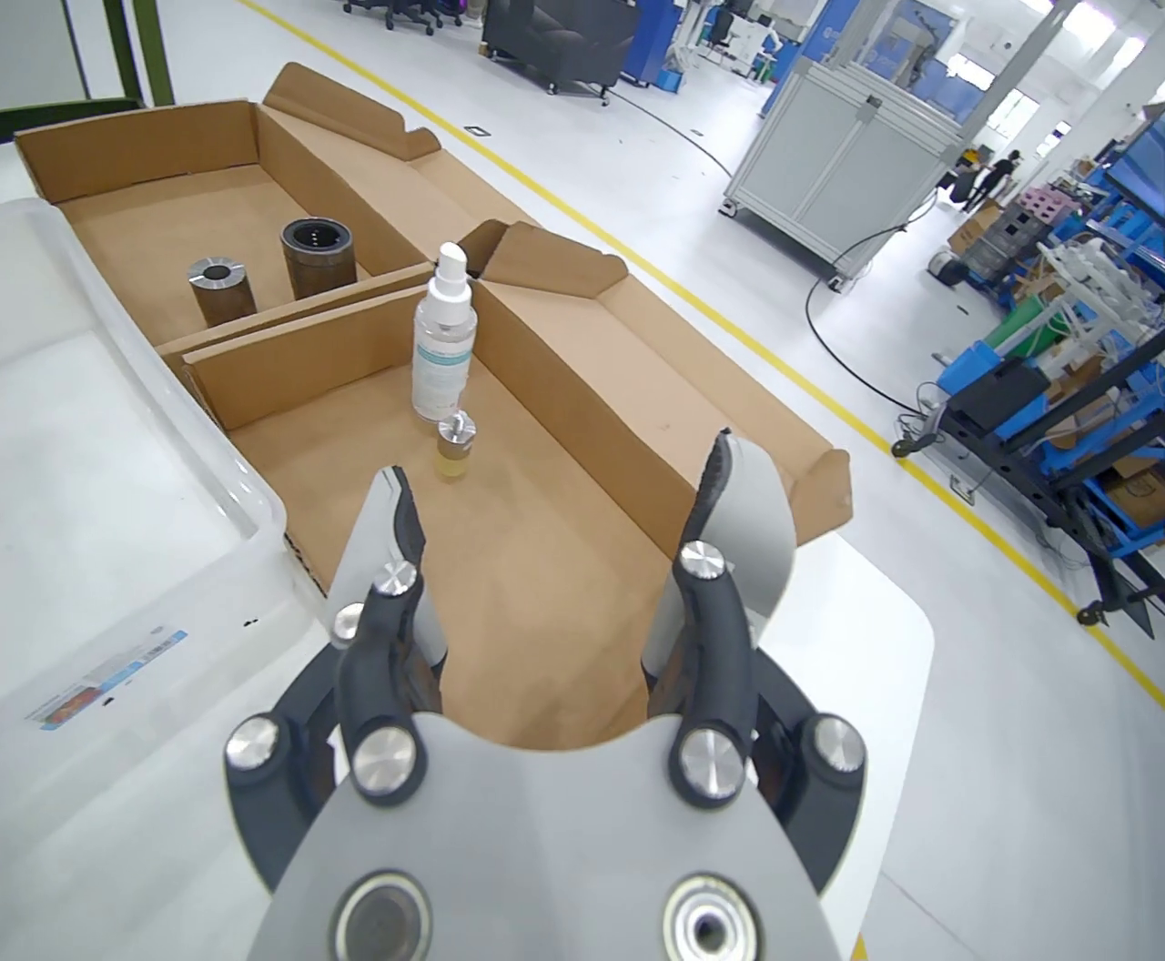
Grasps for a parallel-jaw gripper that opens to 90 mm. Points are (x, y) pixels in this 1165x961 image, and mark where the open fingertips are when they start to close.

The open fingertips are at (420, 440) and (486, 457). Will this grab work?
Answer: Yes

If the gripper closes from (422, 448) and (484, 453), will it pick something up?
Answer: Yes

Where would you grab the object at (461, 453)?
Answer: [[404, 443], [501, 452]]

